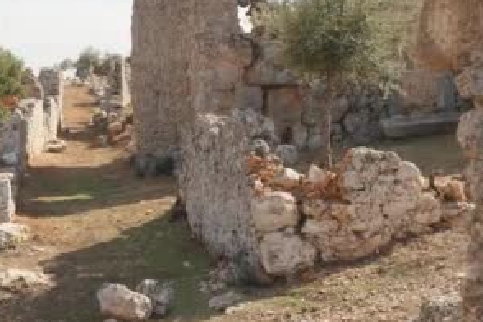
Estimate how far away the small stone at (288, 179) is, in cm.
1158.6
